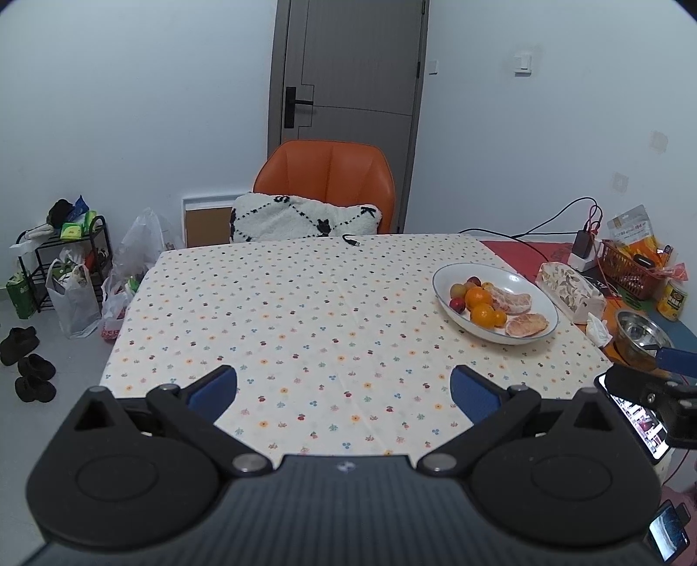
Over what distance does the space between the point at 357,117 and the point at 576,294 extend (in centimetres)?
162.2

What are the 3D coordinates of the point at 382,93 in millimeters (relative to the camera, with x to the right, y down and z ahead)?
(219, -1159, 1645)

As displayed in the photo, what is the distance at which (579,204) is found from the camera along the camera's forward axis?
870 millimetres

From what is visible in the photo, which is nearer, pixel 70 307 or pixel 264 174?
pixel 264 174

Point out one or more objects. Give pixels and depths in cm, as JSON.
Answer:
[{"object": "cushion", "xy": [301, 222], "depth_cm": 98.8}]

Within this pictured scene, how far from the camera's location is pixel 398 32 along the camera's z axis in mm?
1445

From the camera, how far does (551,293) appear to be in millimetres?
530

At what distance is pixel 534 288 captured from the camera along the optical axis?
19.23 inches

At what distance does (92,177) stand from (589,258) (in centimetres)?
228.7

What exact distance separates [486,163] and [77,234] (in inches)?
83.29

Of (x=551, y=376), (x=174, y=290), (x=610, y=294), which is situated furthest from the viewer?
(x=610, y=294)

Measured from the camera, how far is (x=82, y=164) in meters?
1.296

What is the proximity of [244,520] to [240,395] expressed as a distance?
29.6cm

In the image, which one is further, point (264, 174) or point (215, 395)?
point (264, 174)

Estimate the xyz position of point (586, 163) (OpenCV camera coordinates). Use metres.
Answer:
(0.809, -0.431, 0.803)

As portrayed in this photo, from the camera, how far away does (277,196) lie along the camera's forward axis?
3.258 ft

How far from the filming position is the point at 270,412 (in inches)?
11.89

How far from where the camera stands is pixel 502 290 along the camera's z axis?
20.28 inches
